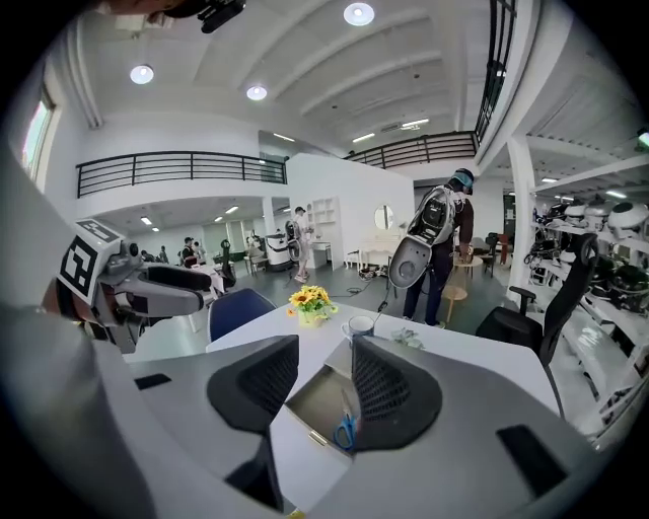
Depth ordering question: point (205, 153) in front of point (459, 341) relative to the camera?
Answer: no
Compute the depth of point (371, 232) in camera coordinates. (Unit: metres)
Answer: 3.55 metres
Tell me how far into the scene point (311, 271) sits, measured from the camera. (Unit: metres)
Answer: 4.19 metres
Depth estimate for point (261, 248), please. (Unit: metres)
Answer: 4.31 metres
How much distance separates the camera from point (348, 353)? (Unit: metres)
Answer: 0.42 metres
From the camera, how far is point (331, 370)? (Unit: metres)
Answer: 0.40 metres
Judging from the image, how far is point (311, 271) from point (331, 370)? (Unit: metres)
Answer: 3.81 metres
